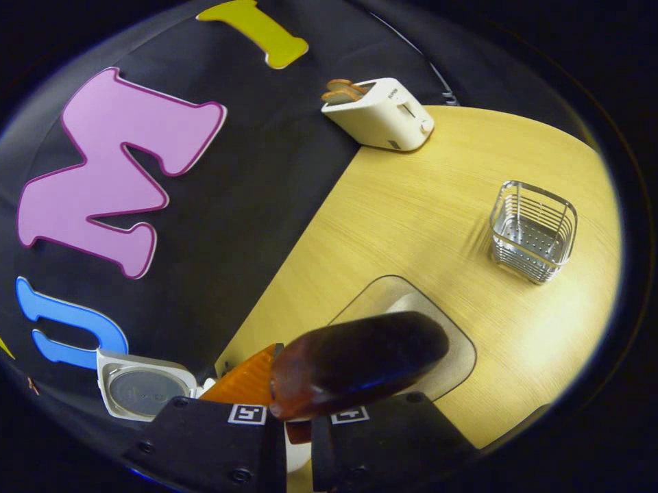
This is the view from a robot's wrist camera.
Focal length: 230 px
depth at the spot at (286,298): 0.521 meters
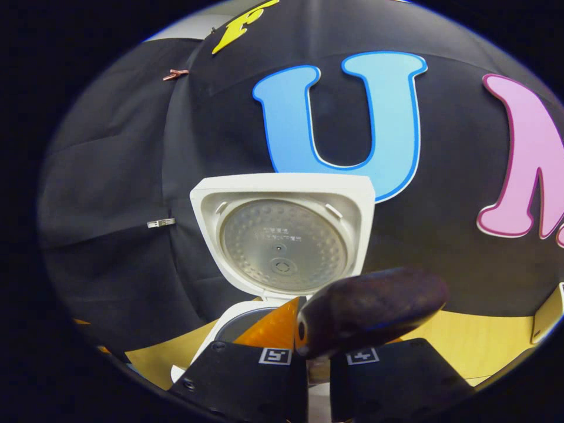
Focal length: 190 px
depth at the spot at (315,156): 0.305 meters
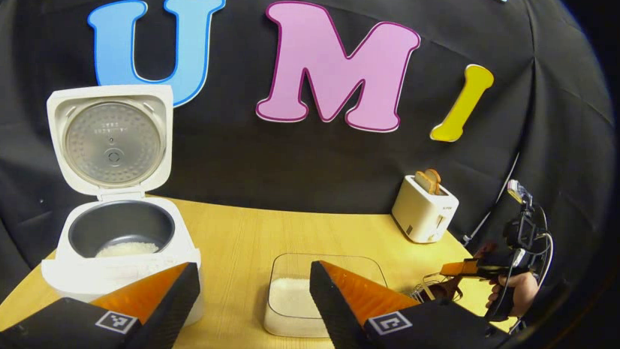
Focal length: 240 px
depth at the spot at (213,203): 0.670 meters
